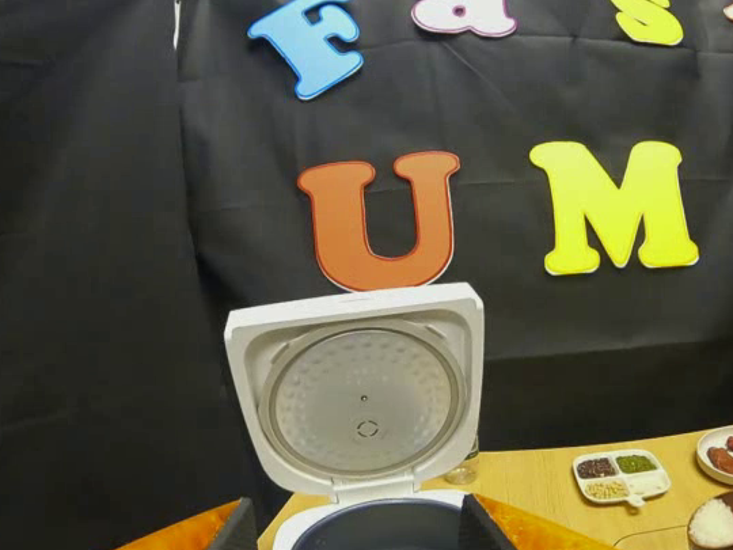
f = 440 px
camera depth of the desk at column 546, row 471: 60.3cm
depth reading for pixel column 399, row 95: 83.0cm
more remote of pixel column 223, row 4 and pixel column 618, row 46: pixel column 223, row 4
